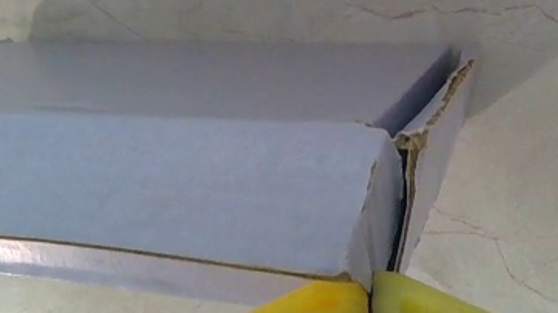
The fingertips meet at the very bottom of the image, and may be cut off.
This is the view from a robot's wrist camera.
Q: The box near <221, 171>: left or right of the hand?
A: left
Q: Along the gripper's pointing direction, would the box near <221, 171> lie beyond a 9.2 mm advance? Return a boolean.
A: true
